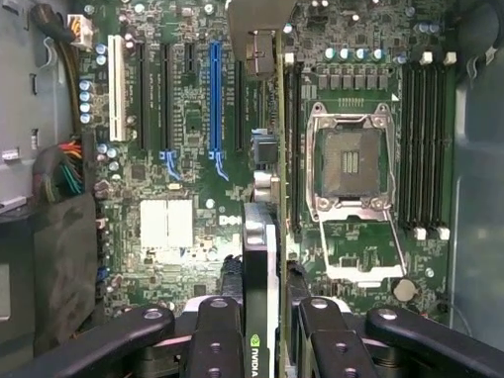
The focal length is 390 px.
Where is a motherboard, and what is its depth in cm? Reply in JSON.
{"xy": [178, 117], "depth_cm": 33.2}
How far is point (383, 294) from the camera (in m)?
0.347
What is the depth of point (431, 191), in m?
0.339
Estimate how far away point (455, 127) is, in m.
0.335
